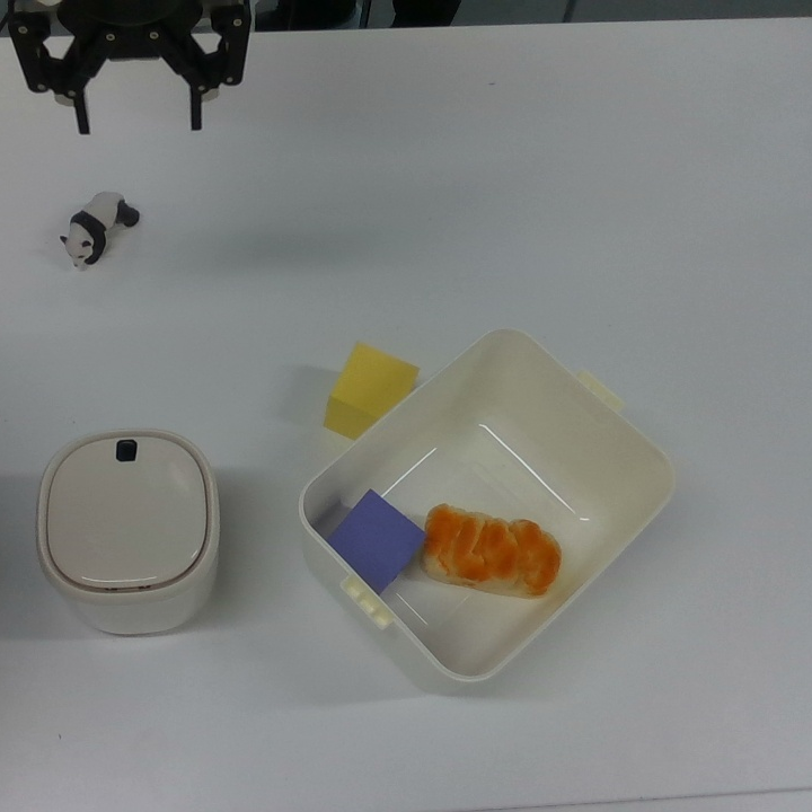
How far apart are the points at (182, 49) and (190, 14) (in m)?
0.039
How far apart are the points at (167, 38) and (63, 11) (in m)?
0.061
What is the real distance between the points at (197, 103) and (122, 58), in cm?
6.3
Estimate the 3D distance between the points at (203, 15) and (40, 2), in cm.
9.5
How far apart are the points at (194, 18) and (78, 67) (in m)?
0.077
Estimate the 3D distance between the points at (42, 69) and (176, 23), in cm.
8.9
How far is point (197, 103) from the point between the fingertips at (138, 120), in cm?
4.9
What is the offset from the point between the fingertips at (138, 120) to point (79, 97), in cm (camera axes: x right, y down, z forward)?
-3.2, -0.3, -4.0
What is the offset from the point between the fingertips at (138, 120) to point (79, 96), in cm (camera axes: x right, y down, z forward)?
-3.2, -0.4, -4.0
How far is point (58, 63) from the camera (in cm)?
63.2
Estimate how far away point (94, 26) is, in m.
0.587
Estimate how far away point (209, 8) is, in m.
0.592
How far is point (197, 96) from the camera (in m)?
0.650
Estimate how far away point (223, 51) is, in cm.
61.4
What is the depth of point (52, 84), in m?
0.633
